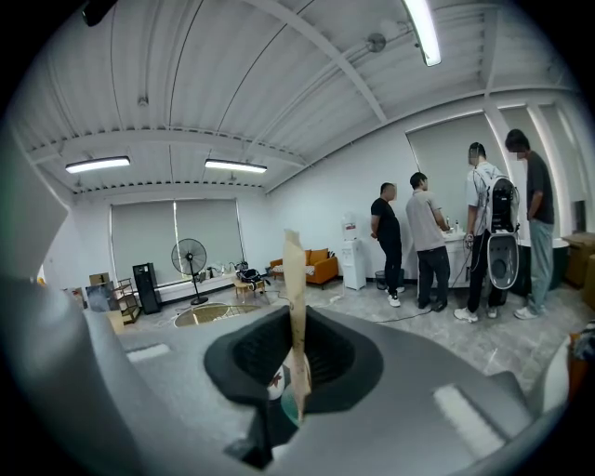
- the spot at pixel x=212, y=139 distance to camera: 1773 mm
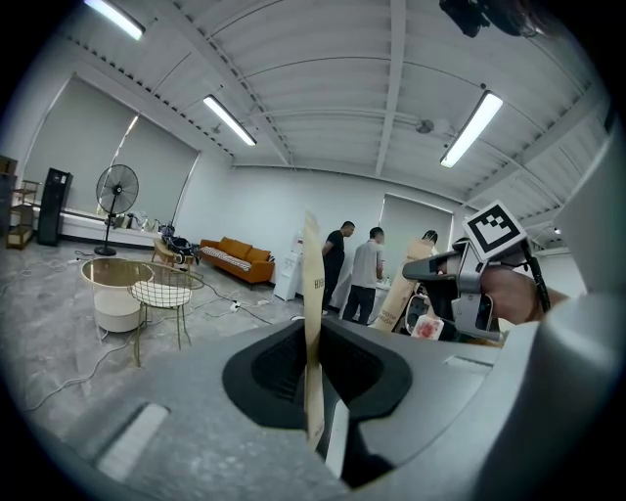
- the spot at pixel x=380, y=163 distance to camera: 2226 mm
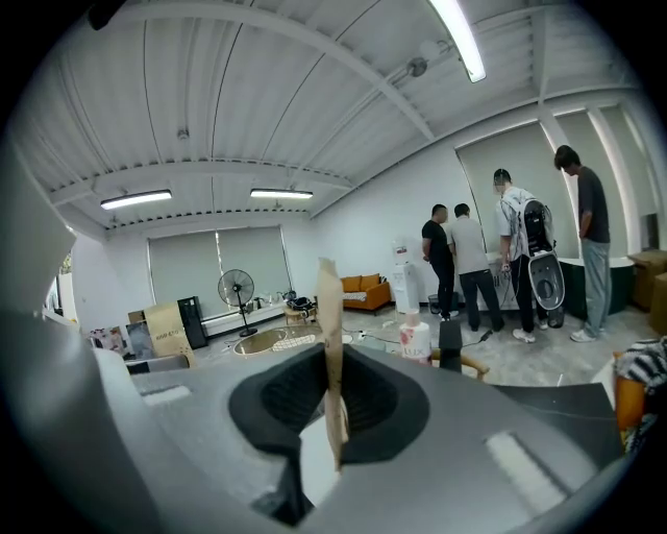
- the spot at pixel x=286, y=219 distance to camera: 4597 mm
